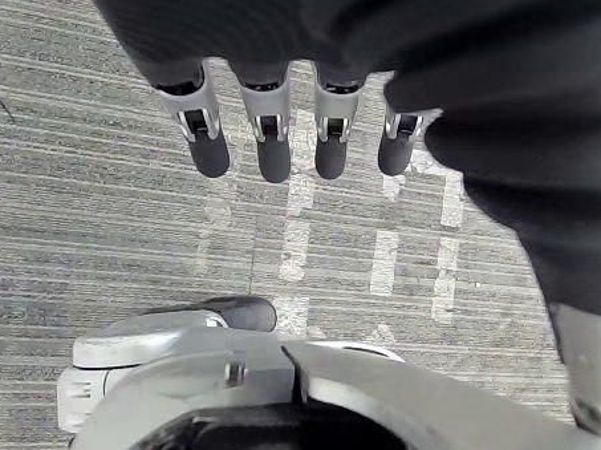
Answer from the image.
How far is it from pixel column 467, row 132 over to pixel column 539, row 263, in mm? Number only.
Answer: 28
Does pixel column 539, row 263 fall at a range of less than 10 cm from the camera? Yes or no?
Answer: yes
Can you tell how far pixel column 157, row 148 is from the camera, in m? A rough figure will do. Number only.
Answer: 0.60
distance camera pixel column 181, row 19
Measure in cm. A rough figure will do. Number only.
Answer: 8
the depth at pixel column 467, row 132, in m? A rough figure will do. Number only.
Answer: 0.06
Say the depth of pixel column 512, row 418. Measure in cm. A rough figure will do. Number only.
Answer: 7
